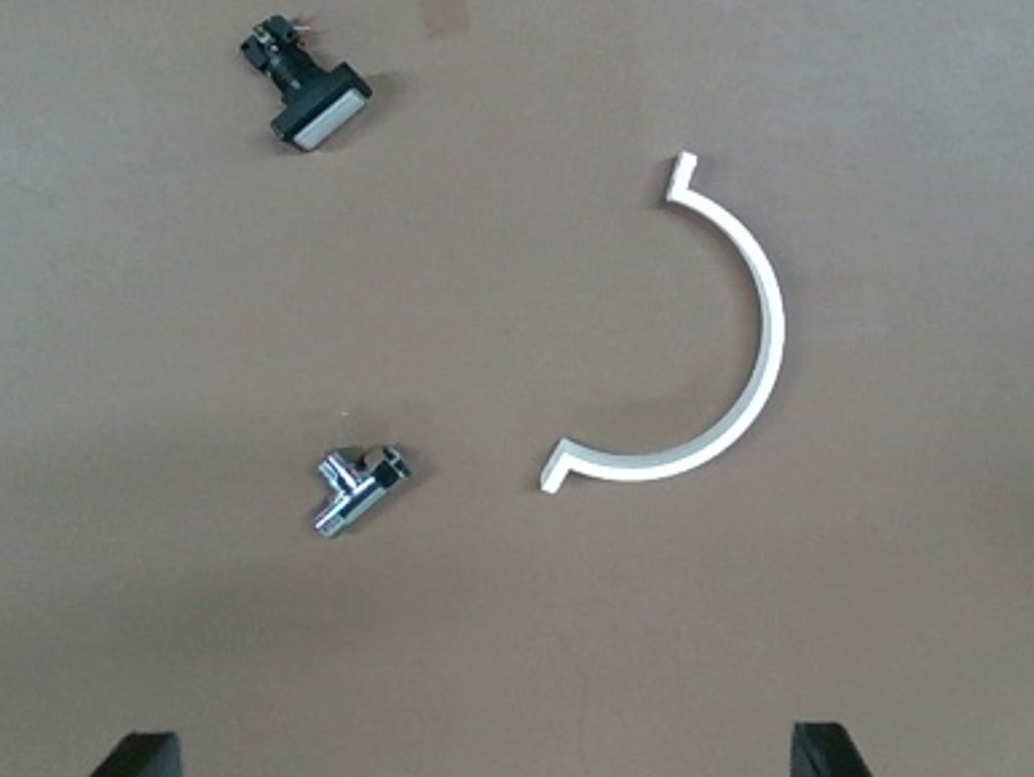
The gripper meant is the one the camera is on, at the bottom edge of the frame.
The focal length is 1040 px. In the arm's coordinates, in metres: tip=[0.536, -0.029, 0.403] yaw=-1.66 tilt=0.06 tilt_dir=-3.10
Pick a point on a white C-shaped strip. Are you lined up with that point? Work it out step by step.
White C-shaped strip: pixel (577, 456)
Going straight down, the gripper lands at: (533, 363)
Error right in the picture ≈ 0.022 m
Error up in the picture ≈ -0.048 m
Picture right, in the arm's axes = (cos(yaw), sin(yaw)) = (cos(-1.66), sin(-1.66)) = (-0.089, -0.996)
Picture up, in the arm's axes = (-sin(yaw), cos(yaw)) = (0.996, -0.089)
Move = error right × picture right + error up × picture up = 0.022 × (-0.089, -0.996) + (-0.048) × (0.996, -0.089) = (-0.050, -0.018) m
Goal = tip + move = (0.536, -0.029) + (-0.050, -0.018) = (0.486, -0.047) m
Length of the move = √((-0.050)² + (-0.018)²) = 0.053 m
Lined up (within 0.02 m)? 0.053 ≥ 0.02, so no
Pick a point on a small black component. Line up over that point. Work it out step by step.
Small black component: pixel (325, 100)
Going straight down, the gripper lands at: (533, 363)
Error right in the picture ≈ -0.104 m
Error up in the picture ≈ 0.141 m
Picture right, in the arm's axes = (cos(yaw), sin(yaw)) = (cos(-1.66), sin(-1.66)) = (-0.089, -0.996)
Picture up, in the arm's axes = (-sin(yaw), cos(yaw)) = (0.996, -0.089)
Move = error right × picture right + error up × picture up = -0.104 × (-0.089, -0.996) + 0.141 × (0.996, -0.089) = (0.150, 0.091) m
Goal = tip + move = (0.536, -0.029) + (0.150, 0.091) = (0.686, 0.062) m
Length of the move = √(0.150² + 0.091²) = 0.175 m
Lined up to begin with (within 0.02 m)? 0.175 ≥ 0.02, so no
